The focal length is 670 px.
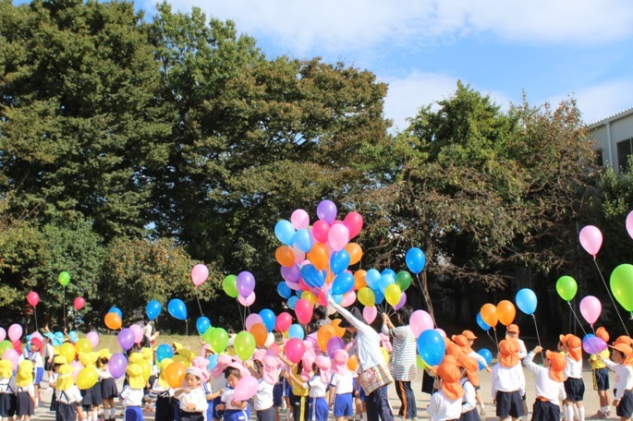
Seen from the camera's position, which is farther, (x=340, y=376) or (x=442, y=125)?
(x=442, y=125)

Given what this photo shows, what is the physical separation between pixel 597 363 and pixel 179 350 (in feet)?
19.9

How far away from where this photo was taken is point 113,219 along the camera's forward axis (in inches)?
1058

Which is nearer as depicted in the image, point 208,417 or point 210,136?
point 208,417

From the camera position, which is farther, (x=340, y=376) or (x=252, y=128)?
(x=252, y=128)

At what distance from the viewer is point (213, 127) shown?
28.4m

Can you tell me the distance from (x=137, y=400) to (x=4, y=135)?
745 inches

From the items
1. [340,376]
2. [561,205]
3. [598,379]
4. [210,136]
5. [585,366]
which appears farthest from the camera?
[210,136]

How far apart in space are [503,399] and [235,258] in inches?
773

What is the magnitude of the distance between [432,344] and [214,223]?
20.6m

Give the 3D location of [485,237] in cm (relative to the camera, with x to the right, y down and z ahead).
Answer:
(555, 90, 2260)

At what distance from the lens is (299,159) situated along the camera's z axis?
27115 mm

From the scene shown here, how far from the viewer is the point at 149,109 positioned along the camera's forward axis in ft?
89.1

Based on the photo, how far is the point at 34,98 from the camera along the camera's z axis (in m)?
25.2

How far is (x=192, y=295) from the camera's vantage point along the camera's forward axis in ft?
85.5

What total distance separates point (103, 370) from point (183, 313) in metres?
3.21

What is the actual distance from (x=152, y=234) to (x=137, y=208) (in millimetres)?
1817

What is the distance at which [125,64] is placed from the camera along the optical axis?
26.8 m

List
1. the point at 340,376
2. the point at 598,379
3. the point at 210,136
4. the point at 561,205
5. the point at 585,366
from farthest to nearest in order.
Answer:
1. the point at 210,136
2. the point at 561,205
3. the point at 585,366
4. the point at 598,379
5. the point at 340,376

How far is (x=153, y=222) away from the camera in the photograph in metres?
29.4

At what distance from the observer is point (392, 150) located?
81.7 feet

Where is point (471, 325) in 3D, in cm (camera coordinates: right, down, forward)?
(707, 527, 3124)

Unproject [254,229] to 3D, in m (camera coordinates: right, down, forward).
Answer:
(-2.52, 0.77, 27.10)
